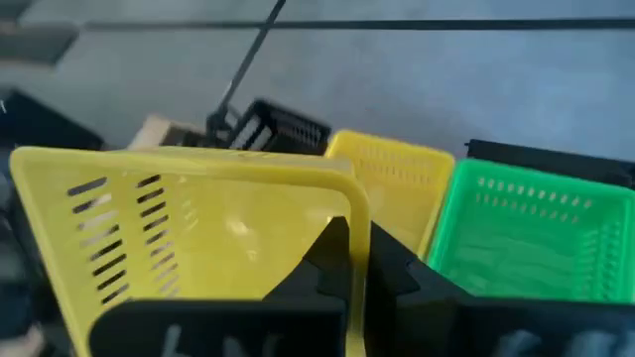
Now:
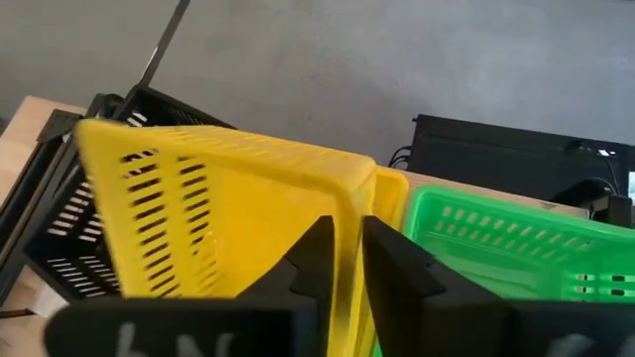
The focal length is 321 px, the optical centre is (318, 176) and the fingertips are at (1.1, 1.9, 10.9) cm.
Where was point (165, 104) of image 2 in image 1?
[278, 113]
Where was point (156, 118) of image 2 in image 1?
[269, 125]
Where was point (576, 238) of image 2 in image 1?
[594, 200]
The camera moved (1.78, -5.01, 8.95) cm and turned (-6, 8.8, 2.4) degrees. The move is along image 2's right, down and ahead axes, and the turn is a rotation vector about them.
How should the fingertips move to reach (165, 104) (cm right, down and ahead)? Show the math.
In image 1: (278, 113)
Lens distortion: small
With the camera's turn undone = (278, 113) rotated by (6, -8.8, -2.4) degrees = (221, 77)
Disparity in x = 221 - 165 = 56 px
Pixels from centre = 221 - 318 = -97 px
Depth = (focal length * move right - pixels from centre * move ahead) / disparity = (321 * 1.78 - (-97) * 8.95) / 56 = (571.38 - (-868.15)) / 56 = 1439.53 / 56 = 25.7 cm
Right of the camera: about -12.4 cm
Down from the camera: about -5.8 cm
Offset = (right, down, depth) - fingertips = (-12.4, -5.8, 25.7) - (1.1, 1.9, 10.9) = (-13.5, -7.7, 14.8) cm
Between the fingers? no
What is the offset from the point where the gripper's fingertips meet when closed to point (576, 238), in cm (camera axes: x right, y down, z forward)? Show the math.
In image 1: (594, 200)
Lens distortion: small
With the camera's turn undone = (594, 200) rotated by (6, -8.8, -2.4) degrees = (518, 156)
Disparity in y = 156 - 238 = -82 px
Pixels from centre = 156 - 176 = -20 px
Depth = (focal length * move down - pixels from centre * move ahead) / disparity = (321 * (-5.01) - (-20) * 8.95) / (-82) = (-1608.21 - (-179)) / (-82) = -1429.21 / (-82) = 17.4 cm
Right of the camera: about 14.2 cm
Down from the camera: about 3.4 cm
Offset = (right, down, depth) - fingertips = (14.2, 3.4, 17.4) - (1.1, 1.9, 10.9) = (13.1, 1.5, 6.5) cm
Between the fingers? no
